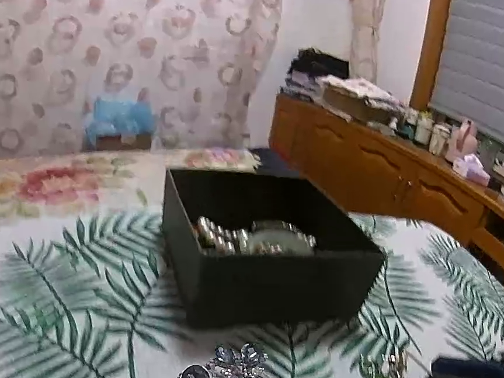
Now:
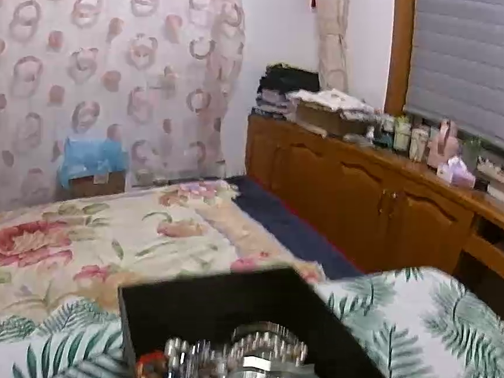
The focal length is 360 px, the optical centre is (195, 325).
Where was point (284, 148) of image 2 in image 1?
[308, 128]
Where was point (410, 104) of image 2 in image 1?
[435, 102]
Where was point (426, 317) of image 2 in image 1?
[421, 252]
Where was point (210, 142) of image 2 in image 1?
[237, 115]
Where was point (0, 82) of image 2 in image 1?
[38, 38]
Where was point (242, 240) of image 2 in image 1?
hidden
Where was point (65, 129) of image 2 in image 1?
[97, 89]
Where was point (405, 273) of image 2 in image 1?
[406, 221]
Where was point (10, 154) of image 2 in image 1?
[41, 108]
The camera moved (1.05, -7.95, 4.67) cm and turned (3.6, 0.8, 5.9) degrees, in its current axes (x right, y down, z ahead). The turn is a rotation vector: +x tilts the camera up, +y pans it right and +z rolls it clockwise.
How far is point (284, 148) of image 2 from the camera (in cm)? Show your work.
Match in image 1: (308, 128)
Lens distortion: too large to triangulate
Estimated depth ≈ 178.2 cm
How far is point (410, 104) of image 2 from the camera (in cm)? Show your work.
Match in image 1: (435, 102)
Lens distortion: too large to triangulate
Estimated depth ≈ 139.7 cm
